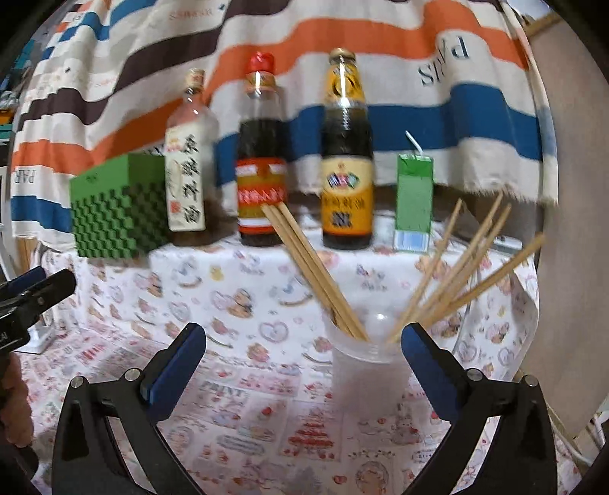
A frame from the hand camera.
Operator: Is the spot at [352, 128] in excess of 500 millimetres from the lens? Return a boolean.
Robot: False
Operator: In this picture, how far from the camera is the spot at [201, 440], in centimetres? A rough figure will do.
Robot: 15 centimetres.
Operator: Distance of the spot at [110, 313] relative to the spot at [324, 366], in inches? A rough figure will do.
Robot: 15 inches.
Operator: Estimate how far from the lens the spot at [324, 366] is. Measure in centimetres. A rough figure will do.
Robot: 27 centimetres.
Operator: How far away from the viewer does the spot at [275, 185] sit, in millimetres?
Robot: 258 millimetres.
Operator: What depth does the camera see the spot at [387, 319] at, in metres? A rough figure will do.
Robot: 0.24 metres.
